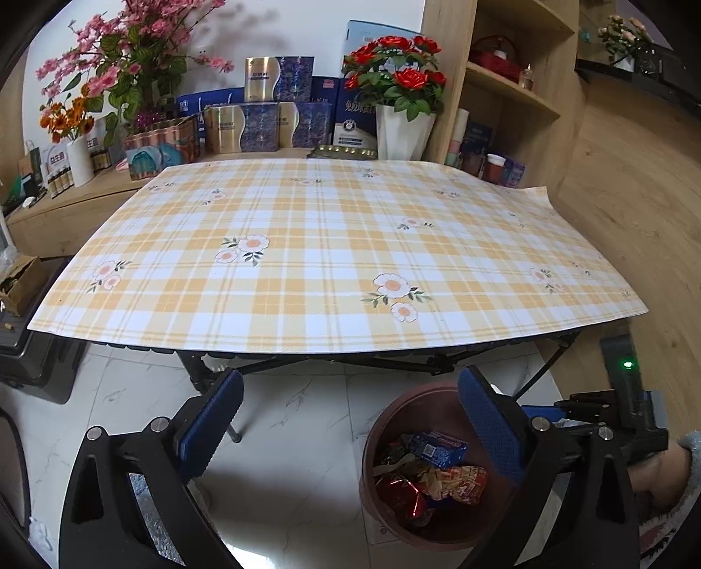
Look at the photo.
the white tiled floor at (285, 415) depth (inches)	24.8
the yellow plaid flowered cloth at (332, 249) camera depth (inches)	12.6
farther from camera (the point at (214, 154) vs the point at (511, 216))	point at (214, 154)
